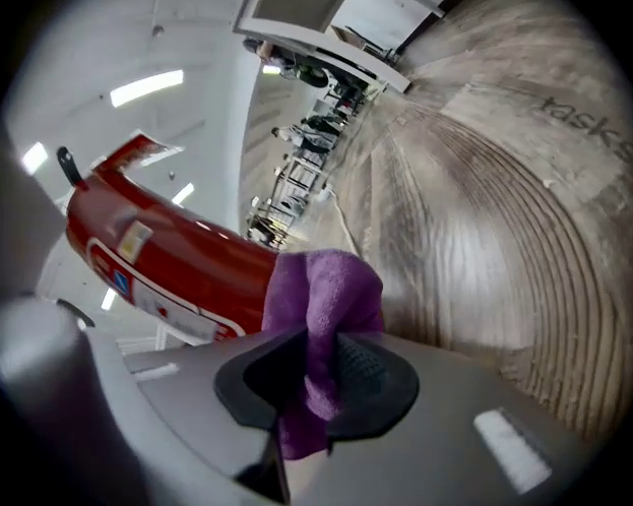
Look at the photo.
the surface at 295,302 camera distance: 4.2 inches
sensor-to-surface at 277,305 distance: 4.3 inches
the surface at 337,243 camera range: 13.7 inches
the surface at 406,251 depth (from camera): 5.8 inches
